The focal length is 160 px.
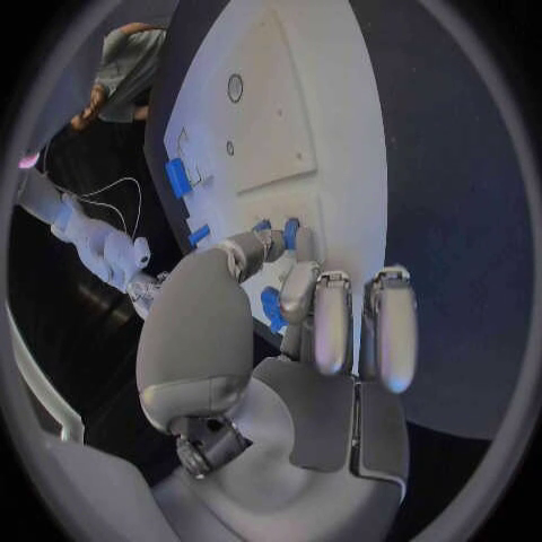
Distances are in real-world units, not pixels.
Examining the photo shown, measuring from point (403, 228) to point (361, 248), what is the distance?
3.6 cm

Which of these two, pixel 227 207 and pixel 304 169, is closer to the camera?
pixel 304 169

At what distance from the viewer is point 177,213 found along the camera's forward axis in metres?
0.385

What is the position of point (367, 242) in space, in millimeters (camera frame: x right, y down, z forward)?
(73, -18, 105)

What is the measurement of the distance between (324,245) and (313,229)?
0.016m

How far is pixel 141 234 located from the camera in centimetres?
44.1

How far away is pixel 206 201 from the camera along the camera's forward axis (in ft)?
0.773

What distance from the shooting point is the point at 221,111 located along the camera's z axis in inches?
4.71

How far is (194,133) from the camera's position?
15.6cm

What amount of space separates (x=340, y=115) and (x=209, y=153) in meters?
0.167

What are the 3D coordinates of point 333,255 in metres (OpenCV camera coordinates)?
(0.055, -0.011, 0.132)

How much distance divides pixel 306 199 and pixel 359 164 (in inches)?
1.92

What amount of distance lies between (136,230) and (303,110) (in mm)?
622

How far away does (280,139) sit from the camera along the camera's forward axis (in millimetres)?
102

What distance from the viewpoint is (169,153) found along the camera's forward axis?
9.39 inches

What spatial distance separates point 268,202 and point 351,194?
8.2cm

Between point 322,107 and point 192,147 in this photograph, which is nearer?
point 322,107

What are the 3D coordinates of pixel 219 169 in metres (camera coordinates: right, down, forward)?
(-0.069, -0.105, 0.176)

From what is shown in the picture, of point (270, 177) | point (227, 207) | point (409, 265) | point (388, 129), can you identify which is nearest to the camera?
point (388, 129)

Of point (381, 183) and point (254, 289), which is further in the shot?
point (254, 289)

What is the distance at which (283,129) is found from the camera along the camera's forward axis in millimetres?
97

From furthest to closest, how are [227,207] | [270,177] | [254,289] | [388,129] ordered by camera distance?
[254,289]
[227,207]
[270,177]
[388,129]

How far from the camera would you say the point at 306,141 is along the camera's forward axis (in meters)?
0.093
